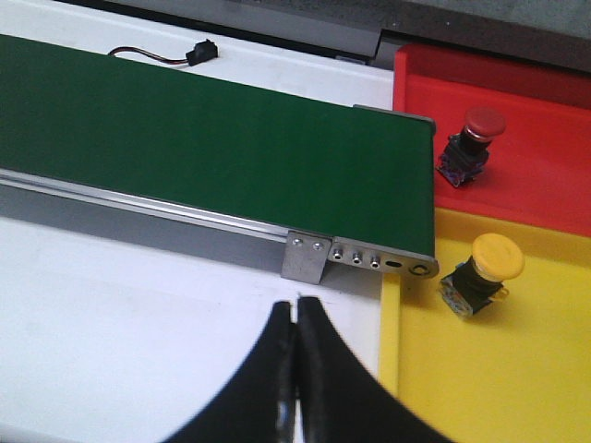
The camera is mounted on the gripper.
Which way to the yellow tray at pixel (517, 370) from the tool tip, left or right?
Answer: right
The yellow tray at pixel (517, 370) — depth?
Answer: 35.9 cm
